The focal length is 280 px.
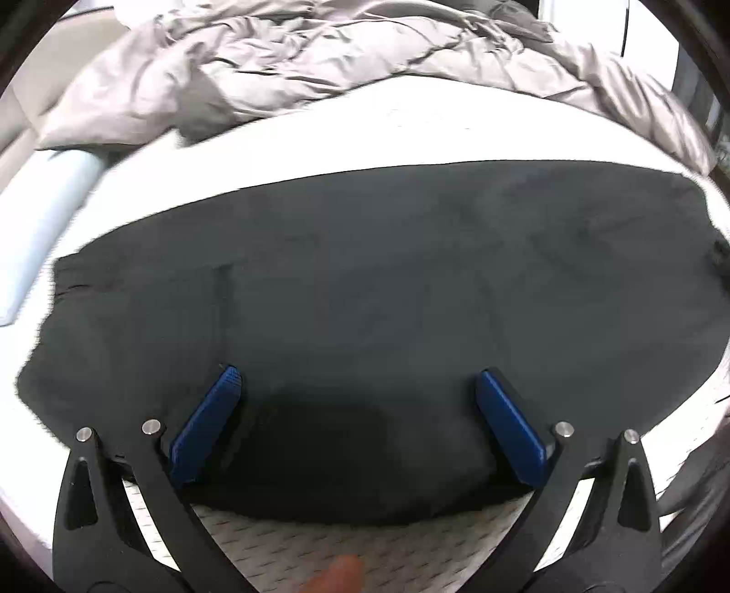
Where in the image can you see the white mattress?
(319,136)

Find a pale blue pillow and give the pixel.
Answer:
(49, 219)

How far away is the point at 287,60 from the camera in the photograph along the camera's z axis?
405 millimetres

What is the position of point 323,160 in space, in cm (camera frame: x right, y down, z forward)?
(-4.1, -14.8, 30.3)

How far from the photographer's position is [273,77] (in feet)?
1.208

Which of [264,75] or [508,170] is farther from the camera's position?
[264,75]

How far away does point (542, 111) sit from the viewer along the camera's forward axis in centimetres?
43.1

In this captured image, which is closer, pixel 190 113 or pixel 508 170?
pixel 508 170

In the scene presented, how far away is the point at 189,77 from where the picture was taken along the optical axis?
35.5cm

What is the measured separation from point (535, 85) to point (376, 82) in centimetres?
42.1

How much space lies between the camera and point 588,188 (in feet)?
0.757

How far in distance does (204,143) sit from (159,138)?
0.197 m

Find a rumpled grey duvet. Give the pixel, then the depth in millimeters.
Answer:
(283, 59), 403 millimeters

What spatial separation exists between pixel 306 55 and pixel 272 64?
0.080 metres

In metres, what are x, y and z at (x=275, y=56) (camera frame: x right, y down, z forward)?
(-0.166, -0.458, 0.399)

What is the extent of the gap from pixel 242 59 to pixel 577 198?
0.599 m

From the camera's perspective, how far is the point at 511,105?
16.97 inches

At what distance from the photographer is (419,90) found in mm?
456

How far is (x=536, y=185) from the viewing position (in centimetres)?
22.9

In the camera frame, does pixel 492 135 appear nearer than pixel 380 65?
Yes
